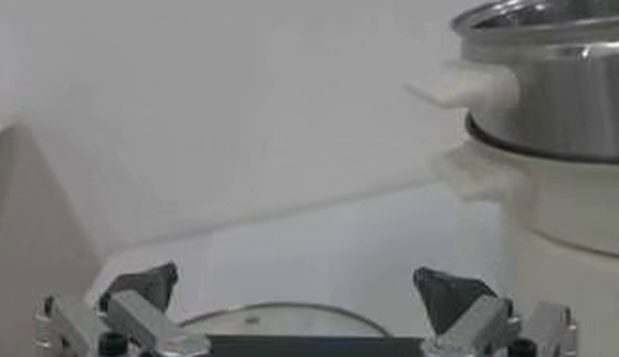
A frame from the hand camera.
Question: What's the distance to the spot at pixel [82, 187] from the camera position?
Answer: 77.3 cm

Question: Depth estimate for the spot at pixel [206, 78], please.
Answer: 73.3 cm

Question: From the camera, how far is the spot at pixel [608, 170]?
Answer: 31.6 cm

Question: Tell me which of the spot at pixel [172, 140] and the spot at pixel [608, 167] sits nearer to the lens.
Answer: the spot at pixel [608, 167]

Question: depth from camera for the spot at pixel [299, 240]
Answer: 70.4 cm

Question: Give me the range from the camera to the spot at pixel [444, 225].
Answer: 65.9 cm

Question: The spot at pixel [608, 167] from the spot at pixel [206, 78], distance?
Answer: 51.2 cm

